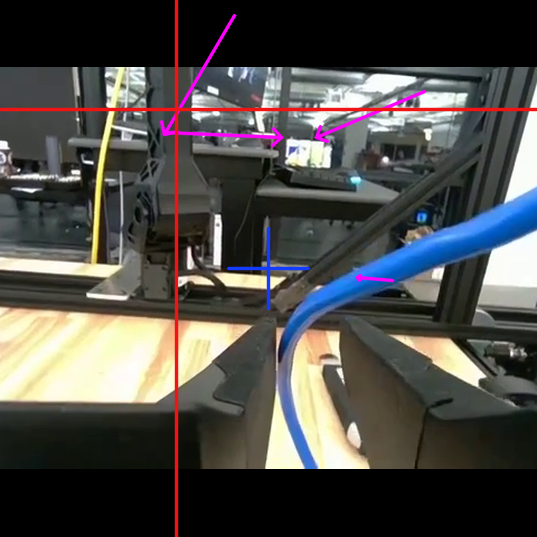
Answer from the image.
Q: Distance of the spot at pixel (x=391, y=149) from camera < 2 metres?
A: No
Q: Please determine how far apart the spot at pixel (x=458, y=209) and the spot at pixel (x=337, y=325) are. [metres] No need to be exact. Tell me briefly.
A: That's roughly 0.2 metres.
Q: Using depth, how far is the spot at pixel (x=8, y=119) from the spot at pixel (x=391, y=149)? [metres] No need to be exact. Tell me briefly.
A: Straight line: 2.9 metres.
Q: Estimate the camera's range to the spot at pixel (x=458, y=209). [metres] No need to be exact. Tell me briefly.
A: The depth is 0.4 metres.
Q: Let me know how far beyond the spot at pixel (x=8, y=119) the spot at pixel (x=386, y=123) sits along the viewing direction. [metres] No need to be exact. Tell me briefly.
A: I'd say 1.2 metres.
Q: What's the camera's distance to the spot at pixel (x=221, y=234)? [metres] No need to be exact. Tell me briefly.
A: Close to 0.8 metres.
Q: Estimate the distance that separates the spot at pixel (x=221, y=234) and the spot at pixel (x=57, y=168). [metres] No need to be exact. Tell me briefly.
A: approx 1.3 metres
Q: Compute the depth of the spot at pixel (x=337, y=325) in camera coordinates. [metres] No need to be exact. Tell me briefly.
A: Roughly 0.4 metres.
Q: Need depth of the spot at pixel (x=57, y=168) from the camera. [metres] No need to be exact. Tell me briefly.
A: Approximately 1.7 metres.
